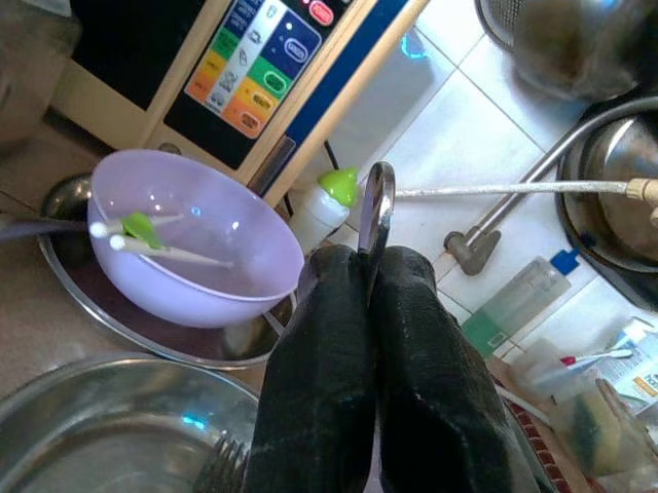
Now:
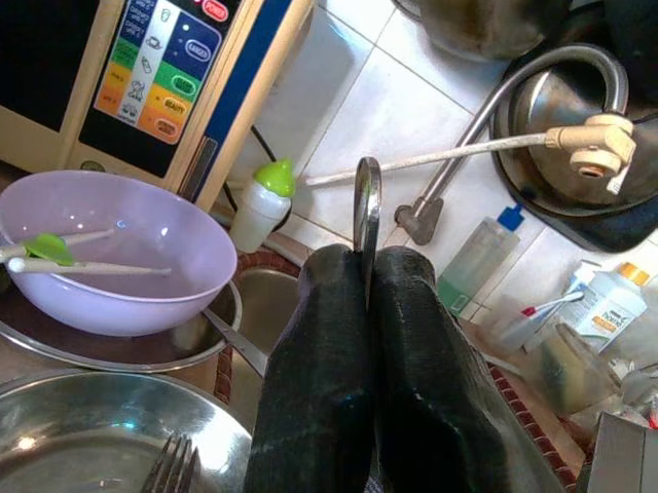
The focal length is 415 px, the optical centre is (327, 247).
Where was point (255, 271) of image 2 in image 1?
hidden
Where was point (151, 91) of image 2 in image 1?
[242, 84]
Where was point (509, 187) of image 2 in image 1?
[568, 230]
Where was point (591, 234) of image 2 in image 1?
[648, 292]
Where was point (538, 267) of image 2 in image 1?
[583, 316]
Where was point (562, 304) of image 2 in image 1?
[605, 359]
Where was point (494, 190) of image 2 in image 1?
[551, 231]
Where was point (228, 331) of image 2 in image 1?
hidden
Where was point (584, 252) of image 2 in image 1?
[634, 308]
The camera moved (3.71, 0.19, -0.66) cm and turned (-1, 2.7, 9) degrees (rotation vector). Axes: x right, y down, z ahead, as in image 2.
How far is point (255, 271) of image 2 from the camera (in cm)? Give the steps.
In image 1: hidden, so can't triangulate
Depth by eye ≈ 46.5 cm
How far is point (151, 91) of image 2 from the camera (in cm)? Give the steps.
In image 1: (242, 84)
Lens distortion: small
With the camera's turn undone = (242, 84) rotated by (1, -2.7, -9) degrees = (195, 91)
Shift in x = 195 - 151 = 44 px
Pixels from centre = 195 - 327 = -132 px
Depth = (focal length × move right - pixels from centre × move ahead) / shift = (415 × 3.71 - (-132) × (-0.66)) / 44 = (1539.65 - 87.12) / 44 = 1452.53 / 44 = 33.0 cm
